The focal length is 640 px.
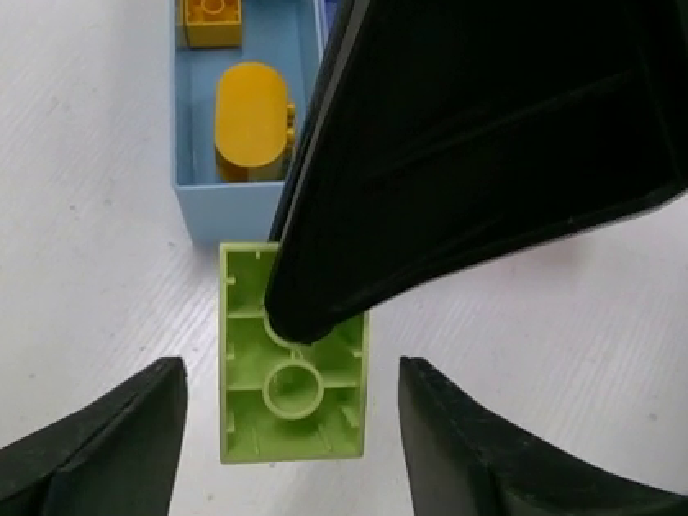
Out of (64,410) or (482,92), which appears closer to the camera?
(482,92)

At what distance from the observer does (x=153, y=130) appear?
0.373 m

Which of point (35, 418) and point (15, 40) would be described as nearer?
point (35, 418)

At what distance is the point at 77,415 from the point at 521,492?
0.072 m

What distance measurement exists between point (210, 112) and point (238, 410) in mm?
262

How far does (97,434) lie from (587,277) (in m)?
0.334

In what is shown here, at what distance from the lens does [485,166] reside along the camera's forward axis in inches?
4.70

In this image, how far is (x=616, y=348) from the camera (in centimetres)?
36.4

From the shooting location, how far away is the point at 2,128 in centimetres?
36.3

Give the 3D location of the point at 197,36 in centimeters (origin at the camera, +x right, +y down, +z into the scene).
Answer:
(-8.6, -12.9, 37.9)

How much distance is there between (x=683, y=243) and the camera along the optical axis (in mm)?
392

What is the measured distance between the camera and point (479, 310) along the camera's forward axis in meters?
0.361

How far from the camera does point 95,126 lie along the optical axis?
0.370m

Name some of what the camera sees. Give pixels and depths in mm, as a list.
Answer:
- light blue container (182, 95): 331 mm
- lime lego (295, 410): 147 mm

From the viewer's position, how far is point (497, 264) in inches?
14.65

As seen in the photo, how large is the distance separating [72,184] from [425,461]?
305 mm

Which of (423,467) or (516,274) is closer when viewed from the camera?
(423,467)

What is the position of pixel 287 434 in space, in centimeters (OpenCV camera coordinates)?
(-1.4, 4.2, 15.0)
